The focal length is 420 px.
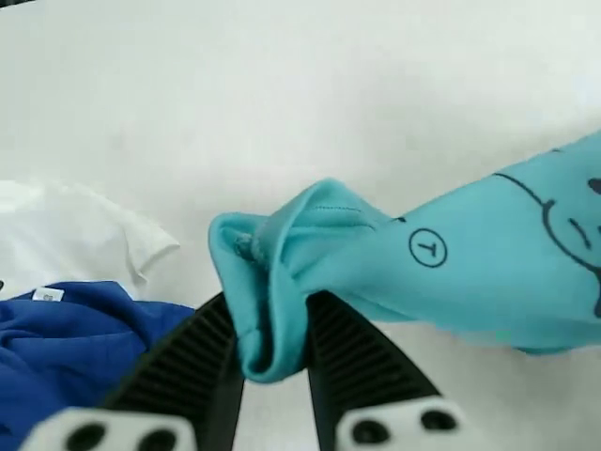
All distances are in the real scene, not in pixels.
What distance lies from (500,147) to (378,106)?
0.271 ft

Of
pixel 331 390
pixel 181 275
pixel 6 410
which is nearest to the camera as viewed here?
pixel 331 390

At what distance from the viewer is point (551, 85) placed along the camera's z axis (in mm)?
275

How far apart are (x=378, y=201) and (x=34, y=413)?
0.697 ft

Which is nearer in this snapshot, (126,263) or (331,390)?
(331,390)

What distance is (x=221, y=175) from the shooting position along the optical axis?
30.0 cm

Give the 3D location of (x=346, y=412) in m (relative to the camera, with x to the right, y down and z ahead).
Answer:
(0.009, 0.036, 0.082)

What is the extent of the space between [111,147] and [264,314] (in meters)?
0.27

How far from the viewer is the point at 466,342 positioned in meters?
0.24

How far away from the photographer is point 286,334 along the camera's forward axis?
10.9 centimetres

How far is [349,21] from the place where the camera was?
323 mm

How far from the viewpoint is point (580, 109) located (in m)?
0.27

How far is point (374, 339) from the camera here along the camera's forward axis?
10.1 cm

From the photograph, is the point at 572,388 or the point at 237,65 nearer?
the point at 572,388

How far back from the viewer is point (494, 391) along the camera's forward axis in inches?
8.98

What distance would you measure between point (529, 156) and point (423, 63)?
3.78 inches

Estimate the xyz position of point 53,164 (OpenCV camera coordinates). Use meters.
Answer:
(-0.192, -0.048, 0.333)

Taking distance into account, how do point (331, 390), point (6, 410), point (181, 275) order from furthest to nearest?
point (181, 275), point (6, 410), point (331, 390)

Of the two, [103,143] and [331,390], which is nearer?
[331,390]

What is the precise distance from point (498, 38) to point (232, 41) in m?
0.20

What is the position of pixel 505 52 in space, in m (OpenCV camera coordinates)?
(0.139, -0.118, 0.288)

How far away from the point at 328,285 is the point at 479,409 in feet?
0.50

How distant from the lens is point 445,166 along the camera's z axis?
0.886ft
